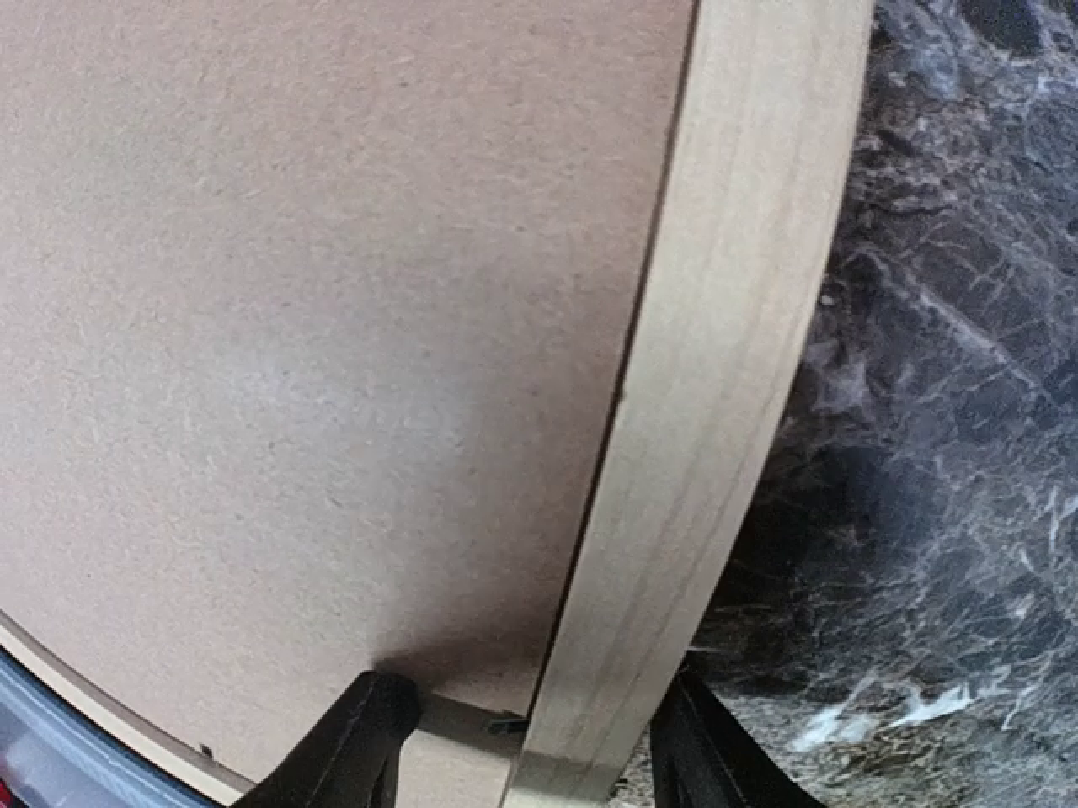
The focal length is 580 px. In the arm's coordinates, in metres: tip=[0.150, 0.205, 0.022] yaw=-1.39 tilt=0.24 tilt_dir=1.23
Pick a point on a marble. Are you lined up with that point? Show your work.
Marble: pixel (888, 638)
Where the gripper would land: (525, 697)
Offset right in the image ≈ 0.068 m
Offset up in the image ≈ 0.007 m
Image right, in the arm's axes = (cos(yaw), sin(yaw)) = (cos(-1.39), sin(-1.39)) = (0.180, -0.984)
Image up, in the arm's axes = (-sin(yaw), cos(yaw)) = (0.984, 0.180)
Move = offset right · image right + offset up · image up = 0.068 · (0.180, -0.984) + 0.007 · (0.984, 0.180) = (0.019, -0.066) m
Target = tip + move = (0.150, 0.205) + (0.019, -0.066) = (0.169, 0.139) m
Length of the move = √(0.019² + (-0.066)²) = 0.069 m
Lined up (within 0.02 m)? 0.069 ≥ 0.02, so no
